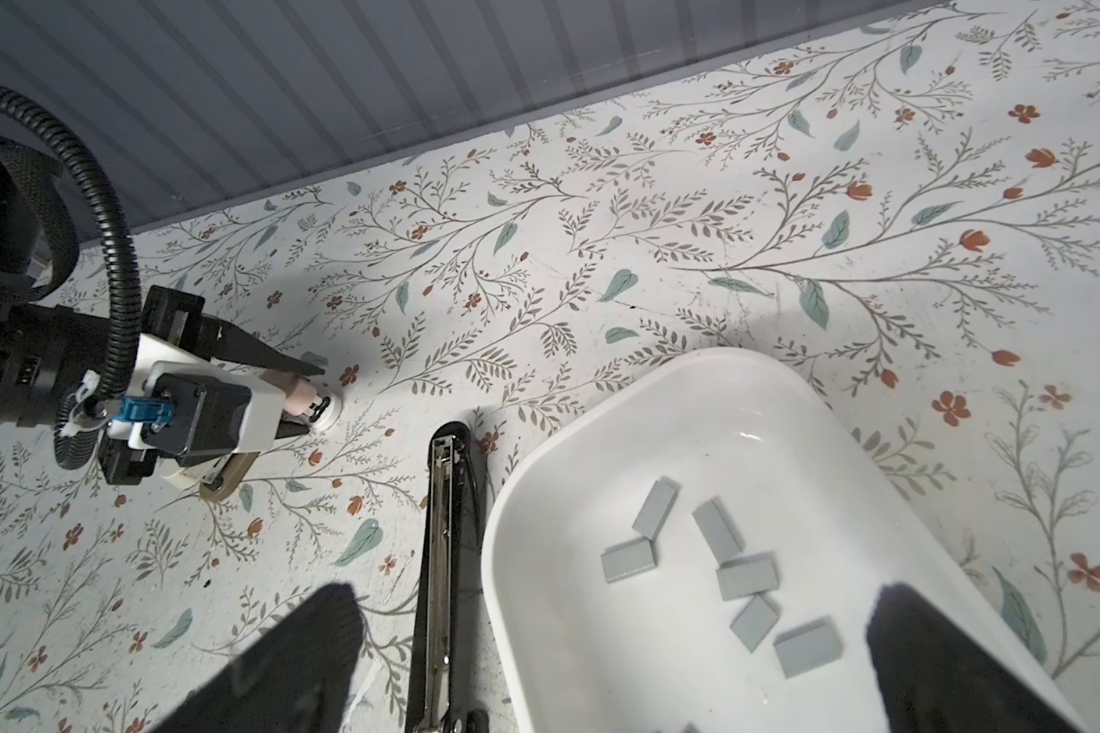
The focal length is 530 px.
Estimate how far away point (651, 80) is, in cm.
51.2
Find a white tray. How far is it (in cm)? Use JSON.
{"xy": [625, 662], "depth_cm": 24.8}
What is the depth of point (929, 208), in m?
0.33
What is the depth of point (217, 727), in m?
0.06
